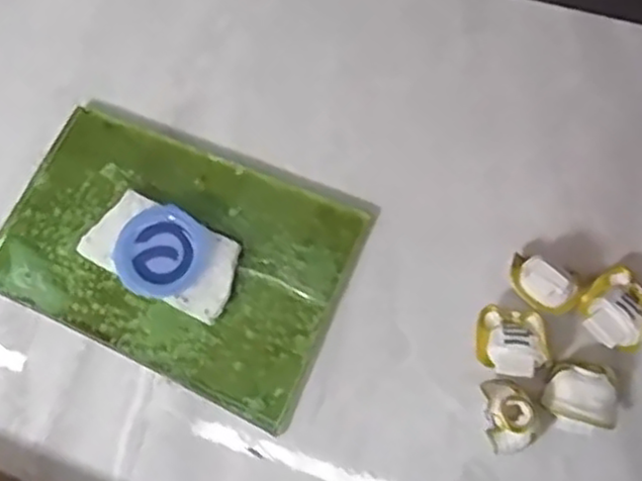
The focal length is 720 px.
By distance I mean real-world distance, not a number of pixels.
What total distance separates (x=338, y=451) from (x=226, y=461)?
32 mm

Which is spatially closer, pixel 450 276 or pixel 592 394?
pixel 592 394

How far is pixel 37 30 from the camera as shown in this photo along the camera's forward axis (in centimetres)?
24.5

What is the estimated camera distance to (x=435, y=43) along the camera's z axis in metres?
0.228

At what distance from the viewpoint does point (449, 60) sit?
227 millimetres

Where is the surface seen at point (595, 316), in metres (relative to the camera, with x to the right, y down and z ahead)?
(0.076, 0.021, 0.196)

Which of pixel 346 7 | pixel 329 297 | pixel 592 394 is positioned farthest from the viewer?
pixel 346 7

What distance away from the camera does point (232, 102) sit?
0.229m

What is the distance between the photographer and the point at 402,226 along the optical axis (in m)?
0.218

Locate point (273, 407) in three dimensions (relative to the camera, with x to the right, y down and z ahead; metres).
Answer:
(-0.014, 0.048, 0.205)

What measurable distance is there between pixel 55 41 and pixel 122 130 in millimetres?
44

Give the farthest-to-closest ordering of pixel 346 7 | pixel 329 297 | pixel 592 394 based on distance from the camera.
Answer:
1. pixel 346 7
2. pixel 329 297
3. pixel 592 394

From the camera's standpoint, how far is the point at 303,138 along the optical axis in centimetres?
22.4

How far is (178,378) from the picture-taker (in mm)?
211

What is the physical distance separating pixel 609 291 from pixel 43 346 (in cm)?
16.7

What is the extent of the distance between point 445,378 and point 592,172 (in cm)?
7.5

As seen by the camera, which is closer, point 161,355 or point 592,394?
point 592,394

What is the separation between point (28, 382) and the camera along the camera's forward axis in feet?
0.714

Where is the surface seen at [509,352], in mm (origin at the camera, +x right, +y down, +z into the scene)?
(51, 30, 194)

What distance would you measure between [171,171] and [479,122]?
0.097m

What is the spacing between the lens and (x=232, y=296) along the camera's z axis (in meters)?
0.214

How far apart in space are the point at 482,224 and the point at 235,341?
82 mm
